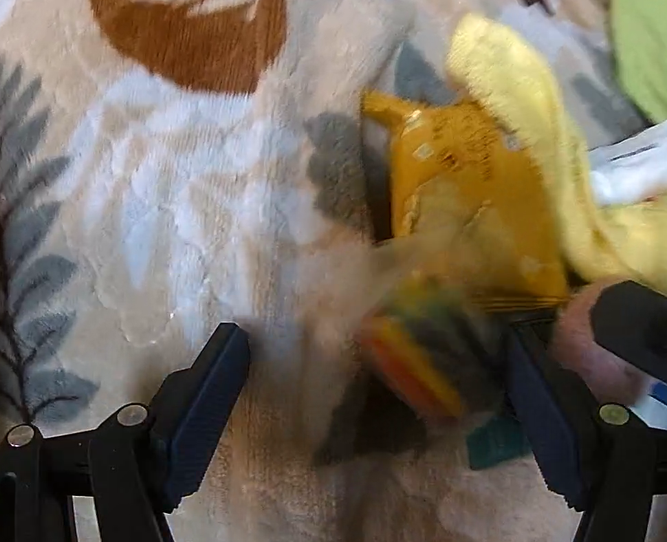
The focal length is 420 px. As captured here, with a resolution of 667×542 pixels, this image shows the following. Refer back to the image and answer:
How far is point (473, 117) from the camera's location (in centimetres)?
12.2

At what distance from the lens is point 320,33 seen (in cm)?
14.0

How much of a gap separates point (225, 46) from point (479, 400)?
14.5cm

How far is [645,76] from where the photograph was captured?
0.18m

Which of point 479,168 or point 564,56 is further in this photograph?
point 564,56

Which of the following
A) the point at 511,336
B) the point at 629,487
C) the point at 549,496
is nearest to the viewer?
the point at 629,487

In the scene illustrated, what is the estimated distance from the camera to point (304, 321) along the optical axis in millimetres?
120

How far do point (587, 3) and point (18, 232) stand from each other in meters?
0.32

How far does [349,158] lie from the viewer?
5.29 inches

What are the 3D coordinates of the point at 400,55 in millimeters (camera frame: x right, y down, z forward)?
(26, -85, 151)

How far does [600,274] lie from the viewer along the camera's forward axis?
0.12 metres

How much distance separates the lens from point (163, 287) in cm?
12.3

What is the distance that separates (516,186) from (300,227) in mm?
68

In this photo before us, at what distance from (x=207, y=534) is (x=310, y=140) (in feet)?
0.43

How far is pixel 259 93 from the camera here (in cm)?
13.7

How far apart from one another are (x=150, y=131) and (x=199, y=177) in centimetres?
2.7

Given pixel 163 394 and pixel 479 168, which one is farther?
pixel 479 168

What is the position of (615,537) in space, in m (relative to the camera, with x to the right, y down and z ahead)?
(0.040, 0.042, 0.043)

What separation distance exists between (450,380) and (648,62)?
0.720 feet

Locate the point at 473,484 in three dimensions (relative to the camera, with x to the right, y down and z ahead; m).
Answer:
(0.045, 0.074, 0.125)

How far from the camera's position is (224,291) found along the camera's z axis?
0.12 m

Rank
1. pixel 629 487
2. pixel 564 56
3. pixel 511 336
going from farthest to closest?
1. pixel 564 56
2. pixel 511 336
3. pixel 629 487

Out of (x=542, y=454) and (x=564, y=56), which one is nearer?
(x=542, y=454)
